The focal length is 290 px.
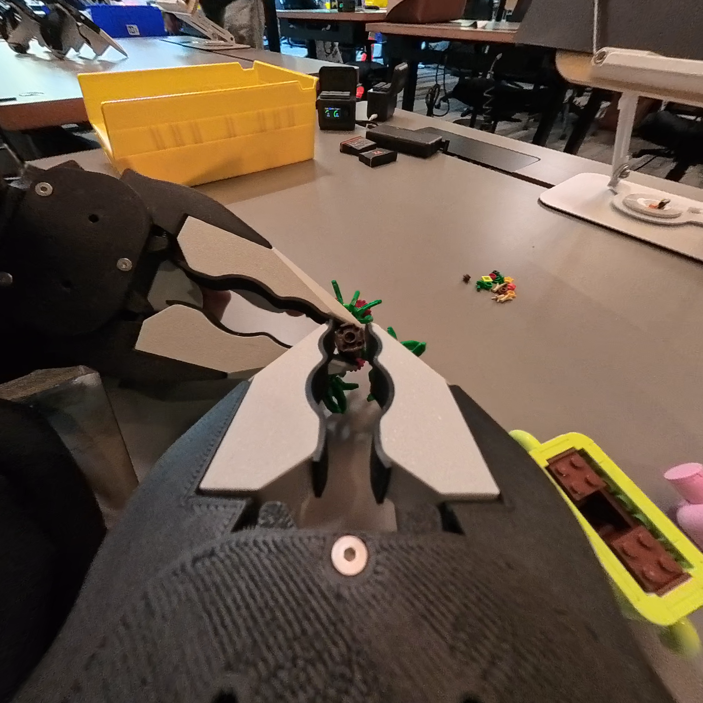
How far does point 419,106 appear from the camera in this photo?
331.2 cm

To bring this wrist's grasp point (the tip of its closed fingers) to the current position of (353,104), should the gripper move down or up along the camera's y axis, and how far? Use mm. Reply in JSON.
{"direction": "up", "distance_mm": 473}

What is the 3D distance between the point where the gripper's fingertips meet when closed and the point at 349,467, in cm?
8.6

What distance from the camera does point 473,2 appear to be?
275.6cm

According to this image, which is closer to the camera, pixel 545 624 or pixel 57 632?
pixel 545 624

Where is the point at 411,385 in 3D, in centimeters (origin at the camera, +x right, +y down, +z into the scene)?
(1.9, 1.1, 9.4)

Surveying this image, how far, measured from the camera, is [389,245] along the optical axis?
33.2cm

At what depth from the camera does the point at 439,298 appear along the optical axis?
27.4 cm

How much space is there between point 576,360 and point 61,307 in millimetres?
313

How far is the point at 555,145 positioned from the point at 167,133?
11.394 ft

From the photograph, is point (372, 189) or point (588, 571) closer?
point (588, 571)

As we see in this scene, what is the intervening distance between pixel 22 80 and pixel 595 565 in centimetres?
106.7

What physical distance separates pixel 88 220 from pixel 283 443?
13.3 centimetres

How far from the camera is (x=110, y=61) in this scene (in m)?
0.819

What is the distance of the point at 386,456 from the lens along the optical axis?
2.81 inches

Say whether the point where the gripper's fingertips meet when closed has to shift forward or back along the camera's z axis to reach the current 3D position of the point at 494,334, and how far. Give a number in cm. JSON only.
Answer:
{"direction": "forward", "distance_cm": 9.2}

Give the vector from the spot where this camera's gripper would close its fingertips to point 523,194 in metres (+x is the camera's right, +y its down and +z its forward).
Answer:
(0.245, -0.208, 0.267)

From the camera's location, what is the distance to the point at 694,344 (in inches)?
9.37

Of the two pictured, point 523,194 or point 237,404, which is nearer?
point 237,404

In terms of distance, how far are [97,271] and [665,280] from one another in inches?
17.84

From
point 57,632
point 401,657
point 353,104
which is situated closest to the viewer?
point 401,657

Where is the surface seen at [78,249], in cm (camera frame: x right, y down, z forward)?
(-11.5, -4.3, 12.4)

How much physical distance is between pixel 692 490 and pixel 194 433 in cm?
22.2

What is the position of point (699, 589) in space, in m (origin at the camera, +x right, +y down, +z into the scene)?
(0.123, 0.084, 0.104)

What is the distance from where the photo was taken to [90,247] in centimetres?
12.5

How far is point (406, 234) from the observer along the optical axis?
13.63 inches

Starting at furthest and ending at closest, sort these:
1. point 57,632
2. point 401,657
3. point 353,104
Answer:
point 353,104 > point 57,632 > point 401,657
